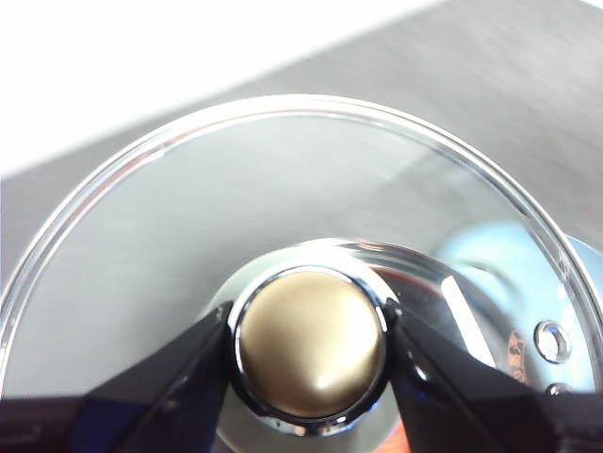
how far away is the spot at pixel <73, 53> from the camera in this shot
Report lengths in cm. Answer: approximately 55.4 cm
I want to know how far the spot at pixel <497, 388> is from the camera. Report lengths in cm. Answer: approximately 7.9 cm
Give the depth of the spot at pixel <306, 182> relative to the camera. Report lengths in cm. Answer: approximately 59.2 cm
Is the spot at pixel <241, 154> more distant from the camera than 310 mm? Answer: yes
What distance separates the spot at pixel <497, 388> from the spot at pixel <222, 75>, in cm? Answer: approximately 69.7 cm
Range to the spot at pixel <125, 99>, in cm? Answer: approximately 63.3 cm
